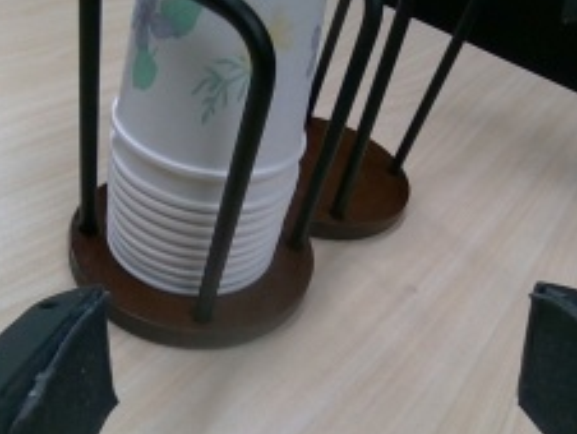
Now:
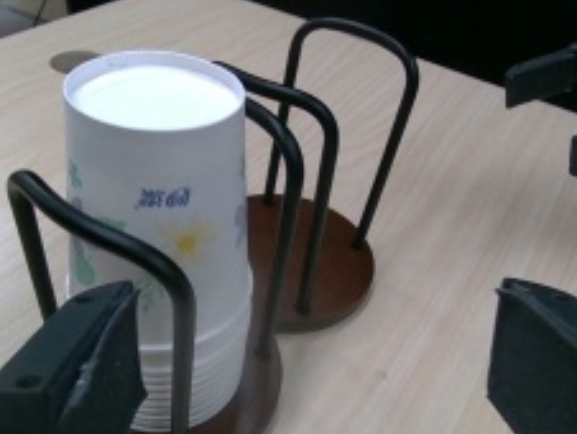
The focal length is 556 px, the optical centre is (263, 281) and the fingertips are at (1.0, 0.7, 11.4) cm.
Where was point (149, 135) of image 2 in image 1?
out of view
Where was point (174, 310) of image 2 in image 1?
[245, 113]
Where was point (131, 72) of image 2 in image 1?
out of view
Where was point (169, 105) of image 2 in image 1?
out of view
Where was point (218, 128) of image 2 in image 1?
out of view
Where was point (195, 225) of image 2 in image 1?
[275, 22]
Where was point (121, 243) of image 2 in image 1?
out of view
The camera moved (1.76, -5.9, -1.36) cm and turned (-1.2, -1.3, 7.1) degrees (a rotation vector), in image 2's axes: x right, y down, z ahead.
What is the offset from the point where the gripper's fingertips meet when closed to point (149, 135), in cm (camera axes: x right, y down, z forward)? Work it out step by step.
Same point in image 1: out of view, so can't triangulate
Estimated depth: about 14.9 cm
Right of the camera = (x - centre x) * depth / focal length = (149 - 263) * 14.9 / 556 = -3.1 cm
Down from the camera = (y - centre y) * depth / focal length = (135 - 281) * 14.9 / 556 = -3.9 cm
Offset = (right, down, depth) - fingertips = (-3.1, -3.9, 14.9) - (1.0, 0.7, 11.4) = (-4.1, -4.6, 3.5) cm
Between the fingers? no
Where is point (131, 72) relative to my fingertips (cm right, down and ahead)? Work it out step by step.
Same point in image 1: out of view, so can't triangulate
Estimated depth: about 17.4 cm
Right of the camera = (x - centre x) * depth / focal length = (131 - 263) * 17.4 / 556 = -4.1 cm
Down from the camera = (y - centre y) * depth / focal length = (72 - 281) * 17.4 / 556 = -6.5 cm
Offset = (right, down, depth) - fingertips = (-4.1, -6.5, 17.4) - (1.0, 0.7, 11.4) = (-5.1, -7.2, 6.0) cm
Between the fingers? no
